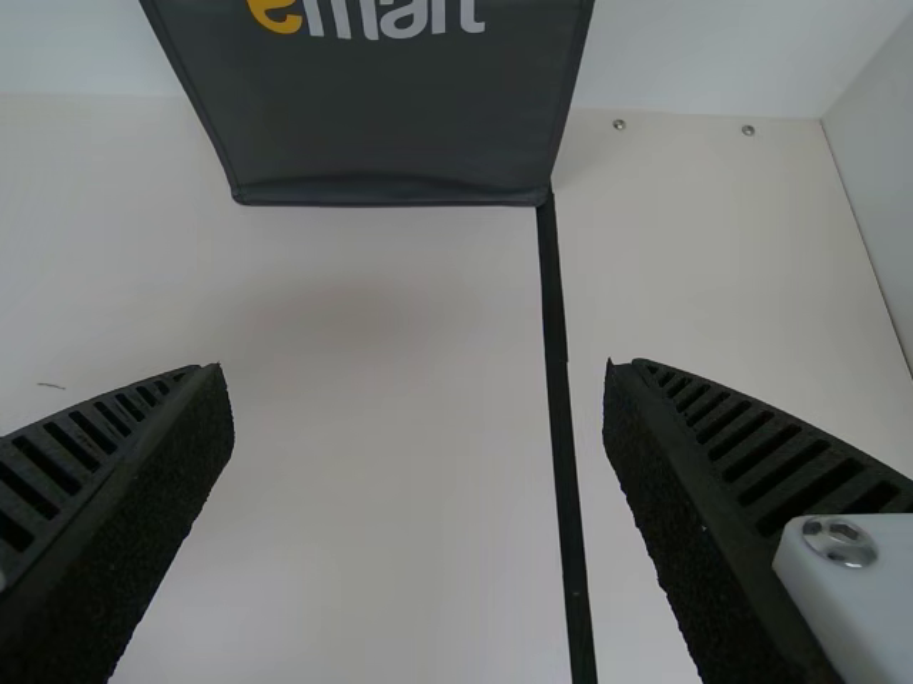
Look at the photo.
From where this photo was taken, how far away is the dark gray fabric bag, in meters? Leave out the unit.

0.42

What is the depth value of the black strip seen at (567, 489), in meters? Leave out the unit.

0.43

